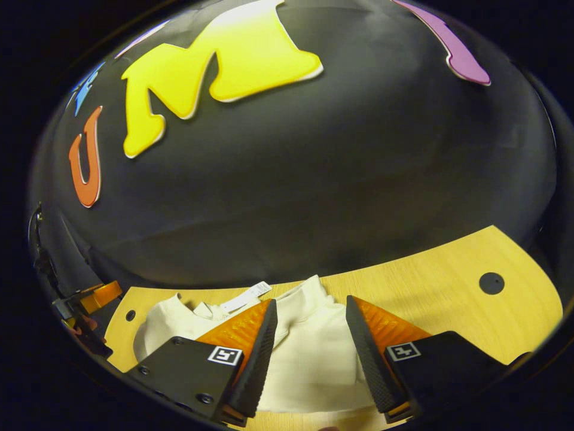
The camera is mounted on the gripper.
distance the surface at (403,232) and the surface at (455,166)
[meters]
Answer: 0.168 meters.
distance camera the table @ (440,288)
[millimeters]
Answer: 212 millimeters.
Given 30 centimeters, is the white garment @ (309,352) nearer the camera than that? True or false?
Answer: True.
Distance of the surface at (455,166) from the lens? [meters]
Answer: 0.220 meters.
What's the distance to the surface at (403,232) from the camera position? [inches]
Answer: 11.6 inches.
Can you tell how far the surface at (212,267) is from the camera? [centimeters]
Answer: 37.1 centimeters.
